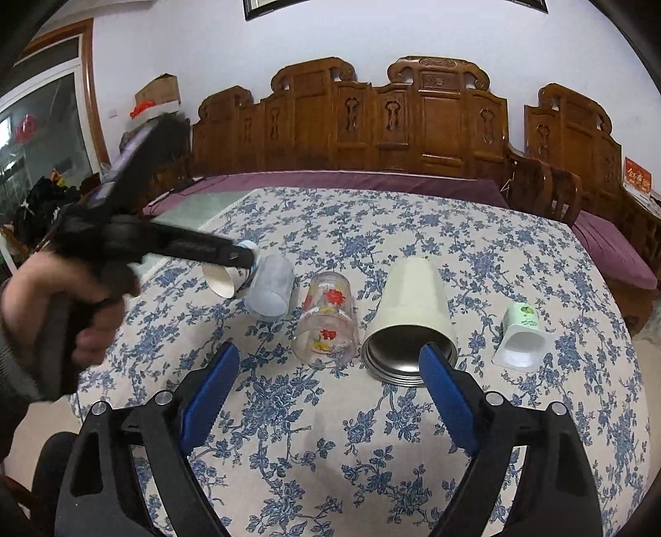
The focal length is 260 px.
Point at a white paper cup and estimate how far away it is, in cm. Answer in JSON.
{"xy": [226, 280], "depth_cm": 36.3}
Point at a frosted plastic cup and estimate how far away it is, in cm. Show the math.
Position in the image: (269, 293)
Edges: (251, 284), (291, 291)
Apparent size = √((291 − 251)² + (291 − 284)²) = 41 px
Physical size ≈ 5.6 cm
Distance = focal length × physical size ÷ apparent size = 260 × 5.6 ÷ 41 = 35.5 cm
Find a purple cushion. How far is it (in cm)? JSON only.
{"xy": [480, 191], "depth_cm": 91.7}
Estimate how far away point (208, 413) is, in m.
0.079
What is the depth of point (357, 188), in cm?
100.6
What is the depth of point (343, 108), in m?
1.140
